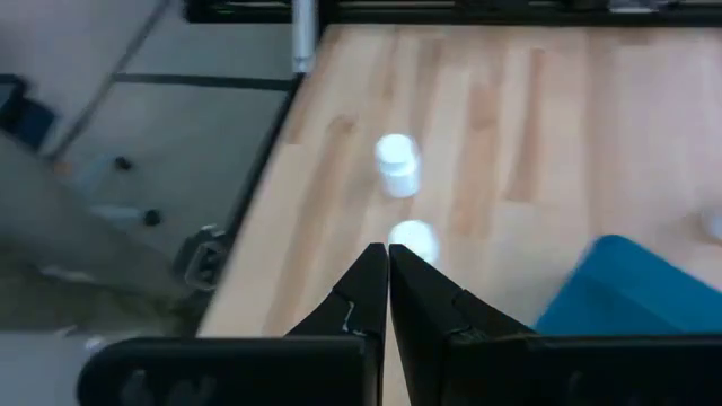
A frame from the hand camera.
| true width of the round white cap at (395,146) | 1.5in. |
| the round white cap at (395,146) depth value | 14.4in. |
